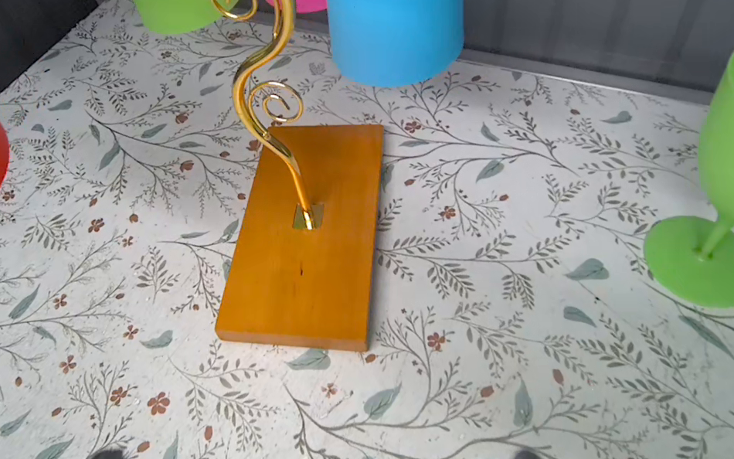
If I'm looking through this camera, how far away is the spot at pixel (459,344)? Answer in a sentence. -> Looking through the camera, the spot at pixel (459,344) is about 16.1 in away.
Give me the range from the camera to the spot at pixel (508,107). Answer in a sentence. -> The spot at pixel (508,107) is at a depth of 21.2 in.
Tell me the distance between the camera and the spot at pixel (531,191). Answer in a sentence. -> The camera is separated from the spot at pixel (531,191) by 18.9 in.
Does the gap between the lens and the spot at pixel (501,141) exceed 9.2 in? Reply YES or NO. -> YES
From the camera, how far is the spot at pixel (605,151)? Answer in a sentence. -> In this image, the depth of the spot at pixel (605,151) is roughly 19.5 in.
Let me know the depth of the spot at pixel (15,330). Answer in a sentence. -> The camera sees the spot at pixel (15,330) at a depth of 17.6 in.
